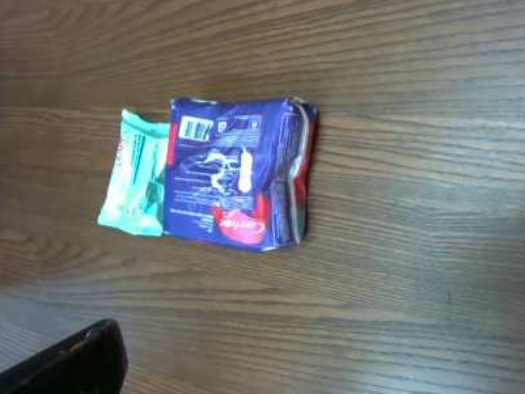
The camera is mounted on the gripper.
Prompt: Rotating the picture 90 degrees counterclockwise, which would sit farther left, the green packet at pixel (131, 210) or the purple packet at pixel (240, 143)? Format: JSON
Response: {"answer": "the purple packet"}

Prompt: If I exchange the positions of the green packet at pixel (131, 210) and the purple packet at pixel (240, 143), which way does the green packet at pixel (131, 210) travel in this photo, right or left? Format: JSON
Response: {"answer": "right"}

